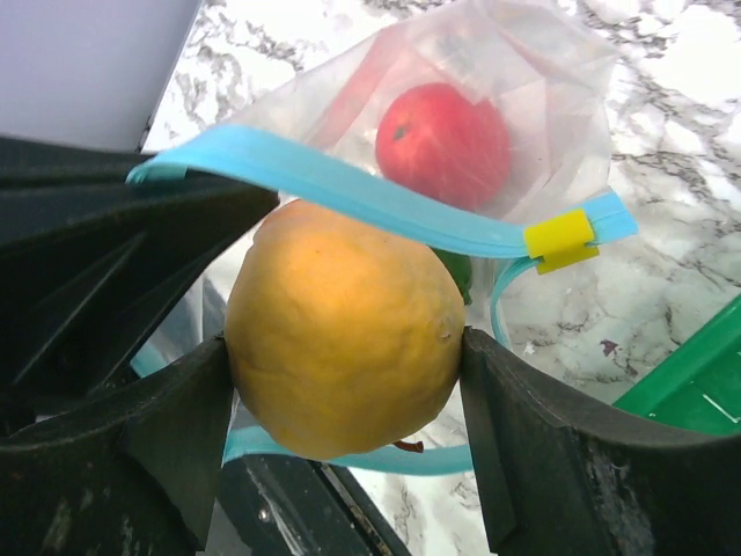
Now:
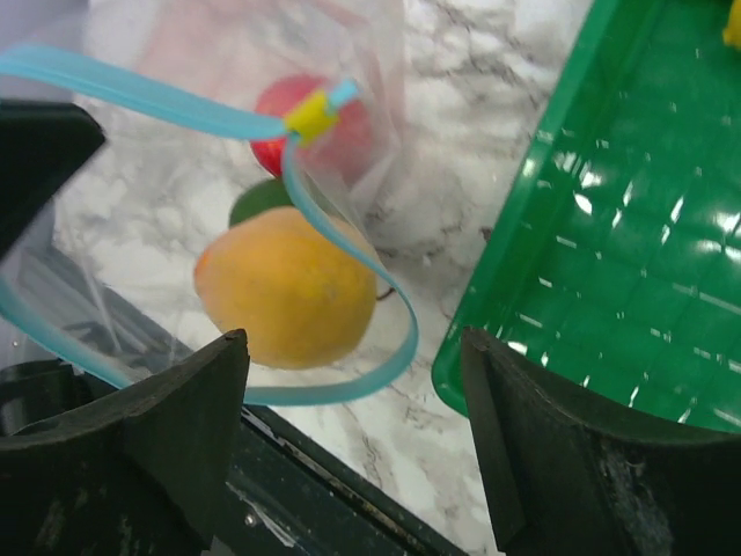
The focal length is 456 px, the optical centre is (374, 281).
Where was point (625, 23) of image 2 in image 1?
out of view
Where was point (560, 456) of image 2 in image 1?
on the gripper
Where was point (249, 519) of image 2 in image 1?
[263, 514]
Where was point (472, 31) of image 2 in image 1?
[671, 121]
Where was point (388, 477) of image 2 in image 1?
[417, 538]
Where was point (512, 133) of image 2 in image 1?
[678, 253]
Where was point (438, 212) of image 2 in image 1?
[560, 304]
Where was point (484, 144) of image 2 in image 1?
[640, 252]
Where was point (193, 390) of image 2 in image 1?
on the gripper
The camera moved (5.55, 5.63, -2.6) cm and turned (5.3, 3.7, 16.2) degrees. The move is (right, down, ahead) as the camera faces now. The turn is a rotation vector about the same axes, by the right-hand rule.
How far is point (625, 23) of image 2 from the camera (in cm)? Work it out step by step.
In image 1: out of view, so can't triangulate
Estimated depth ~ 21.5 cm
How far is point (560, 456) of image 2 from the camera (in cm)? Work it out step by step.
In image 1: it moves with the camera, so can't triangulate
Estimated depth ~ 7.2 cm
